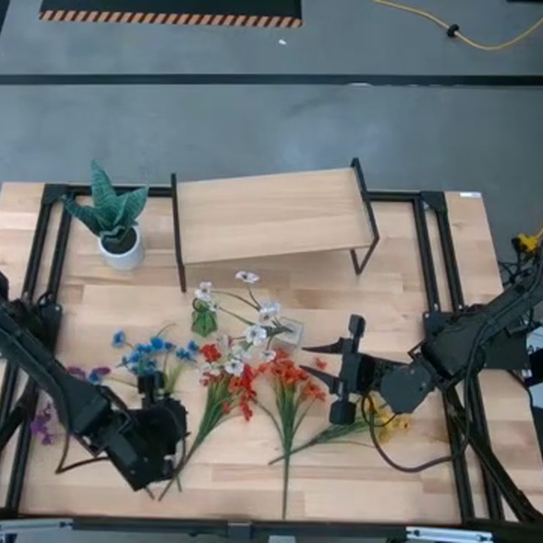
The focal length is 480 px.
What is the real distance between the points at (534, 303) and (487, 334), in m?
0.077
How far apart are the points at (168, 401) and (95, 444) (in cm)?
13.1
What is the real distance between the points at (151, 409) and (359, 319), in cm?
37.8
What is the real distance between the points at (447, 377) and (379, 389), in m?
0.105
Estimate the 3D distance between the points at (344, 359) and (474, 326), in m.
0.201
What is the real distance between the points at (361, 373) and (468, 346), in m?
0.167
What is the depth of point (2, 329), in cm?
64.3
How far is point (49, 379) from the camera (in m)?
0.670
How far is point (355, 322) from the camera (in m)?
0.810
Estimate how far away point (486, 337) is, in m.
0.723
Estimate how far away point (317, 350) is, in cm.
84.4
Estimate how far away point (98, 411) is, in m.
0.690
